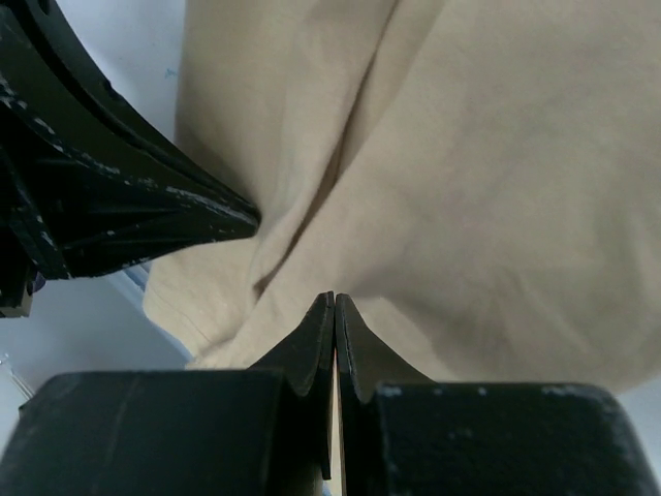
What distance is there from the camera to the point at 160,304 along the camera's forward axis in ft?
0.85

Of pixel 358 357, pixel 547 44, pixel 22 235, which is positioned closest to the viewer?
pixel 358 357

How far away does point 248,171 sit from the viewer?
0.619ft

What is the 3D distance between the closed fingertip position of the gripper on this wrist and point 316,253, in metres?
0.03

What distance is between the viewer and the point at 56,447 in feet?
0.10

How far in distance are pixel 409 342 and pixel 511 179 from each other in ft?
0.26

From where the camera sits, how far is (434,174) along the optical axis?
0.14m

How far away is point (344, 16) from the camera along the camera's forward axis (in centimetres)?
13.8

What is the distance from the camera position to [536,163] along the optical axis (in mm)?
129

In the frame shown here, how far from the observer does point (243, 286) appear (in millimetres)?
214

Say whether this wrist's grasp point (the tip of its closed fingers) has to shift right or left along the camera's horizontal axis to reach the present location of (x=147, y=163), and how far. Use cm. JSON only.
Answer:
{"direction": "left", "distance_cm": 6.7}

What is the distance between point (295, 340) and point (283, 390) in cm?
6.1

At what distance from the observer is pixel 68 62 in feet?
0.40

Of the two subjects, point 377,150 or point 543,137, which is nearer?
point 543,137

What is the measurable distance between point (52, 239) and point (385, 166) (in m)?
0.12

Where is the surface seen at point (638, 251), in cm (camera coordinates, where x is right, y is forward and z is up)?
(9.2, 12.3, 0.1)

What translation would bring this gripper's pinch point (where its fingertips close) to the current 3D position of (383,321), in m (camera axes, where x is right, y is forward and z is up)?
(0.021, 0.025, -0.011)

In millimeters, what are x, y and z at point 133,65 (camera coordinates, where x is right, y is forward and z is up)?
(-106, 207, 97)

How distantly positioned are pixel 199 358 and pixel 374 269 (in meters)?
0.15

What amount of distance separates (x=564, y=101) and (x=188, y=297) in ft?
0.70

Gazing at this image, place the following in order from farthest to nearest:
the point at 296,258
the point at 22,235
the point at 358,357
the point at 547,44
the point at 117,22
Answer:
the point at 117,22, the point at 296,258, the point at 22,235, the point at 547,44, the point at 358,357

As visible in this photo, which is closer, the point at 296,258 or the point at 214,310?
the point at 296,258

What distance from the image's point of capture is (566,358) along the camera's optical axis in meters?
0.15

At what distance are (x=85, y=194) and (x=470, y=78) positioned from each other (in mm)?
141

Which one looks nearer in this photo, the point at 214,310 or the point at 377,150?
the point at 377,150

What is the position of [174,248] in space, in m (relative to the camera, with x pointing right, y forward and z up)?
(-0.074, 0.181, 0.003)

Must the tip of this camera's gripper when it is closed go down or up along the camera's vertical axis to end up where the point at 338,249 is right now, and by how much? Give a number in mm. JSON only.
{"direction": "up", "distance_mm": 20}
